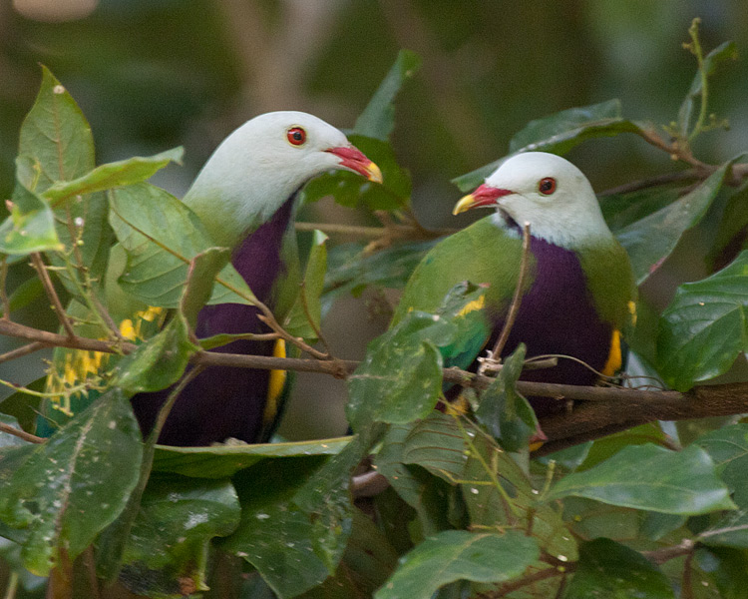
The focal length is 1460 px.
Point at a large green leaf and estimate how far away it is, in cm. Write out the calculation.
Location: (237, 456)
Edges: (154, 464), (349, 440)
Size in the image = sqrt((349 - 154)^2 + (464 - 440)^2) = 196 px
Real size: about 7.5 cm
Distance from the camera = focal length * real size / size in the image = 1460 * 7.5 / 196 = 55.9 cm
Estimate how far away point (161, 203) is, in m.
0.527
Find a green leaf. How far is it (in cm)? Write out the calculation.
Location: (64, 163)
Edges: (42, 69), (94, 283)
Size in the image = sqrt((94 - 42)^2 + (283 - 69)^2) = 220 px
Real size: about 8.0 cm
Distance from the camera = focal length * real size / size in the image = 1460 * 8.0 / 220 = 53.1 cm
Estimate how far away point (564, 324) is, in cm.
65.1
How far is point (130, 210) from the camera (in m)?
0.525
